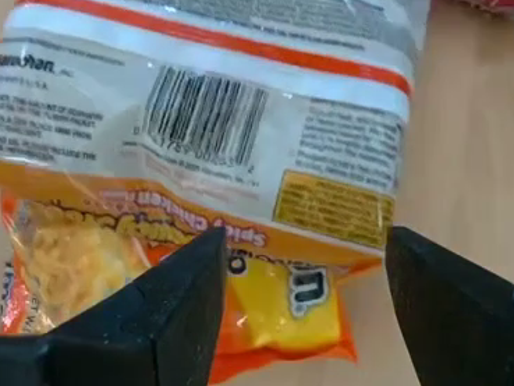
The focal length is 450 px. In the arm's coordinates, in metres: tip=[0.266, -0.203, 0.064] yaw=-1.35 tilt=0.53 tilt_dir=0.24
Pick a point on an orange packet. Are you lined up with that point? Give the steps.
Orange packet: at (280, 305)
Spot straight below the gripper: (299, 244)
Gap right in the image ≈ -0.004 m
Gap up in the image ≈ -0.025 m
Image right, in the arm's axes = (cos(yaw), sin(yaw)) = (cos(-1.35), sin(-1.35)) = (0.219, -0.976)
Image up, in the arm's axes = (-sin(yaw), cos(yaw)) = (0.976, 0.219)
Move = gap right × image right + gap up × image up = -0.004 × (0.219, -0.976) + (-0.025) × (0.976, 0.219) = (-0.025, -0.002) m
Target = tip + move = (0.266, -0.203) + (-0.025, -0.002) = (0.241, -0.205) m
Length of the move = √((-0.025)² + (-0.002)²) = 0.025 m
Lined up (within 0.02 m)? 0.025 ≥ 0.02, so no
